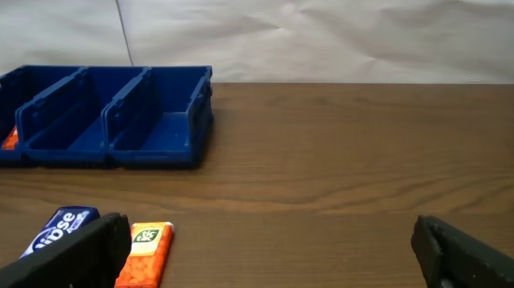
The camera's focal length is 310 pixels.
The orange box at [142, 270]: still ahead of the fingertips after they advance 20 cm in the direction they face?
no

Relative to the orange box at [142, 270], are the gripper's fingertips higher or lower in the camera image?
higher

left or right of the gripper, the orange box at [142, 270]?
left

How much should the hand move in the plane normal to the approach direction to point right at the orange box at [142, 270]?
left 10.8 cm and down 14.6 cm

